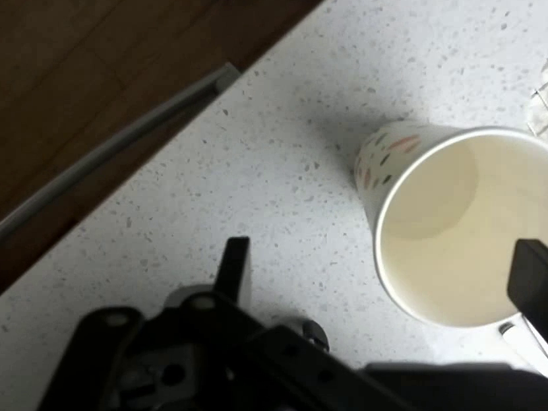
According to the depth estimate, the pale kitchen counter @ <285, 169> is 29 cm from the camera.
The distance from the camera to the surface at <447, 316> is 21 cm.
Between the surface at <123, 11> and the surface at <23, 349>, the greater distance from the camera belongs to the surface at <123, 11>.
